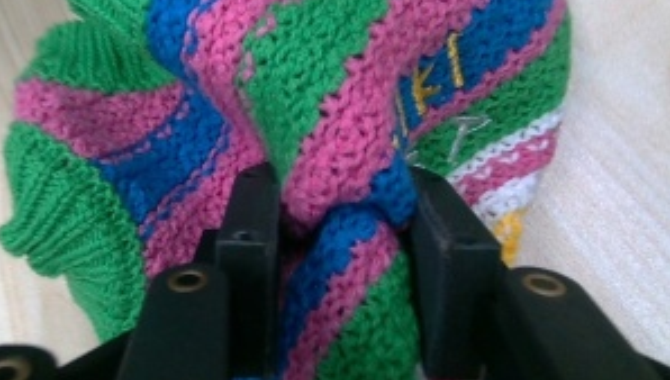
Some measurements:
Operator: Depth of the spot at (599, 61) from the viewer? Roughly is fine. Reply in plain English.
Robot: The distance between the lens and the spot at (599, 61) is 131 mm.
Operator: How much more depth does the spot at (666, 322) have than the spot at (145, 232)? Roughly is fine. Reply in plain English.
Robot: Along the optical axis, the spot at (666, 322) is offset behind the spot at (145, 232) by 23 mm.
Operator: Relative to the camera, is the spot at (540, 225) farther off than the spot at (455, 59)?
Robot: yes
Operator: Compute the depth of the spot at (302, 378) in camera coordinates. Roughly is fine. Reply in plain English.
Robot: The scene depth at the spot at (302, 378) is 76 mm.
